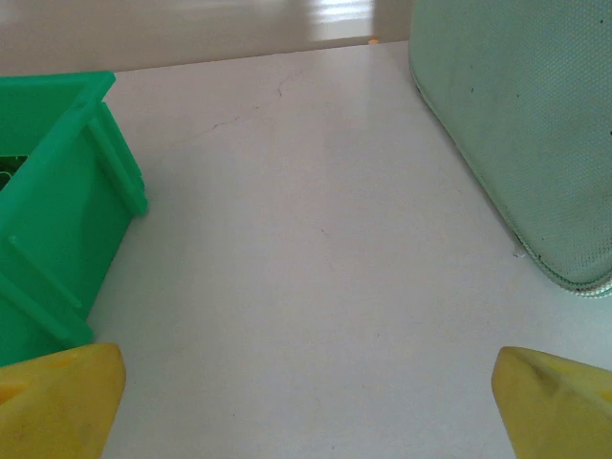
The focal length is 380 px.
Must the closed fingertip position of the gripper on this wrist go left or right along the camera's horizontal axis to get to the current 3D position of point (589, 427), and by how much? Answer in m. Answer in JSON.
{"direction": "right", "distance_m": 0.048}

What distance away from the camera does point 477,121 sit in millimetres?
227

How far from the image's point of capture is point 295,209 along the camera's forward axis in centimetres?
23.3

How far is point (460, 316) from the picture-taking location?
17.8 centimetres

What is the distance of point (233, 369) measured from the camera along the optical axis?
0.555ft

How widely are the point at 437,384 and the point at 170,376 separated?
0.385 feet

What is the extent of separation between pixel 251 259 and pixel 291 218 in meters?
0.037

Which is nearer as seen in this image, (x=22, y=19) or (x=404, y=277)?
(x=404, y=277)

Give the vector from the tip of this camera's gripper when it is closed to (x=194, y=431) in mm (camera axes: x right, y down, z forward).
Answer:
(-46, 49, 59)

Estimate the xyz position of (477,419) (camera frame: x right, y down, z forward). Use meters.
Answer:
(0.069, 0.076, 0.148)

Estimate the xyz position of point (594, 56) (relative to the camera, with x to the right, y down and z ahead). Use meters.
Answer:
(0.109, -0.065, 0.140)

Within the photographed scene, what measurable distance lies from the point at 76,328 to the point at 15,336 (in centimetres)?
3.0

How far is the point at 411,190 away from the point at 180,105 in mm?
216

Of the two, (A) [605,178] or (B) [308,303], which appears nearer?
(A) [605,178]

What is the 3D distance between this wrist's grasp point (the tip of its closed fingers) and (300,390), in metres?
0.076

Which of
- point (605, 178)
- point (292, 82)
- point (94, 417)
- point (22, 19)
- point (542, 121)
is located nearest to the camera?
point (94, 417)

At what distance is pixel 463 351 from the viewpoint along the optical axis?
0.547ft

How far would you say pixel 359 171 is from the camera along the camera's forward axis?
9.94 inches

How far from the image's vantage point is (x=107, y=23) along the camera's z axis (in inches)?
14.90

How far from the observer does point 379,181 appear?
0.245 meters

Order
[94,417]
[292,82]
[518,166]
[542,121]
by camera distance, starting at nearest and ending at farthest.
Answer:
[94,417] → [542,121] → [518,166] → [292,82]

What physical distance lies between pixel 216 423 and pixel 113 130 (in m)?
0.154

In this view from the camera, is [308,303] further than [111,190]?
No

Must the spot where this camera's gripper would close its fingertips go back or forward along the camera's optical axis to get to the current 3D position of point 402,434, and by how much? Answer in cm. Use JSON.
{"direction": "forward", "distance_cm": 5.3}

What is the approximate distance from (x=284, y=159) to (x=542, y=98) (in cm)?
15.7

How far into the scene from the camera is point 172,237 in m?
0.225

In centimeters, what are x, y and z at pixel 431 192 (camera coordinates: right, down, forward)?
(8.0, -2.3, 23.4)
